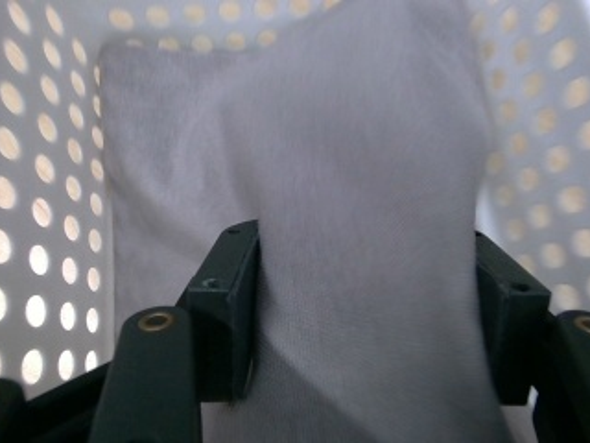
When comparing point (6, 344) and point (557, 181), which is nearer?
point (6, 344)

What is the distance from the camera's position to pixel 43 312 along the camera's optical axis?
11.4 centimetres

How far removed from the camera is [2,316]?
97mm

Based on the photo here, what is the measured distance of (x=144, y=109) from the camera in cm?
16.6

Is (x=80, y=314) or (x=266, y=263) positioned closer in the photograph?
(x=266, y=263)

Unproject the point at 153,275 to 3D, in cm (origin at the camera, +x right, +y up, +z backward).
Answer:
(-5.1, -2.0, -14.6)

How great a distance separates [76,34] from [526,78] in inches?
6.47

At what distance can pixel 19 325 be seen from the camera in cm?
10.3

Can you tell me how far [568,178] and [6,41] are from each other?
17.0 cm

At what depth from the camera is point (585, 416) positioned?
0.051 m

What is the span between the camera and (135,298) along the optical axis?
14.4cm

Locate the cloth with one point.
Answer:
(334, 167)

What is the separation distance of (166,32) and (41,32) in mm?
51

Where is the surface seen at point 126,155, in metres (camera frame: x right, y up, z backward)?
(-0.067, 0.026, -0.161)

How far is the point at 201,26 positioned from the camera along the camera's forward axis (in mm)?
166

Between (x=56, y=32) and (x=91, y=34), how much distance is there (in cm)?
2.2

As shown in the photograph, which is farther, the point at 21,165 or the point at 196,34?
the point at 196,34

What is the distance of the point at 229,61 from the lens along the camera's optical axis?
0.576 ft
